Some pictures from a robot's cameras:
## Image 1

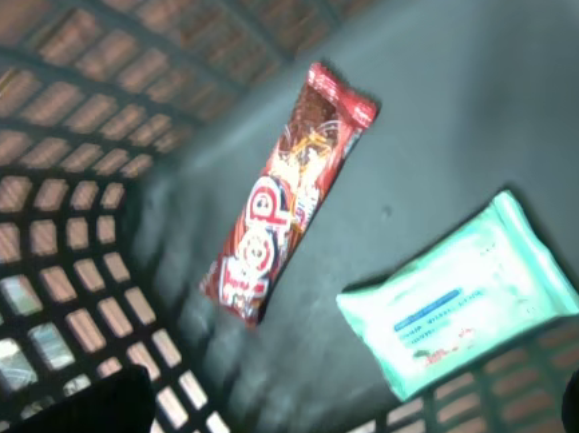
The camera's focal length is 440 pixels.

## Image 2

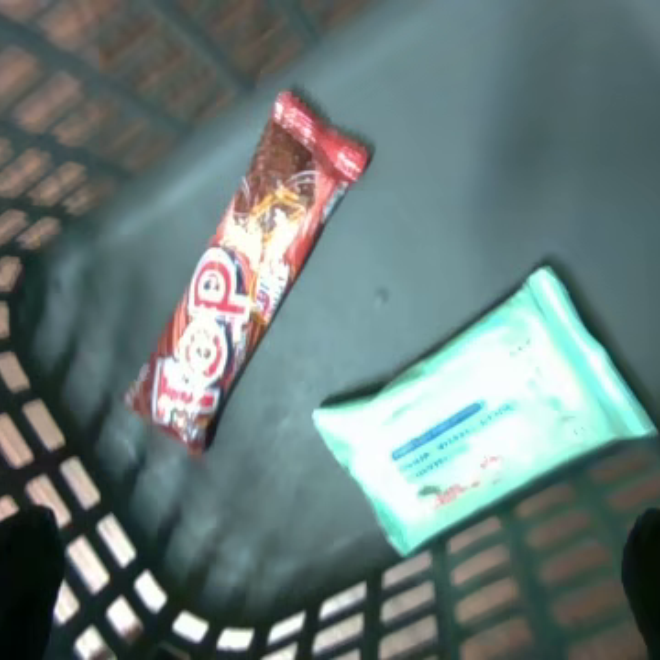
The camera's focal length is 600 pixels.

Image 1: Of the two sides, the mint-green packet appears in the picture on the right.
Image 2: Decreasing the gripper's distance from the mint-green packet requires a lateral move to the right.
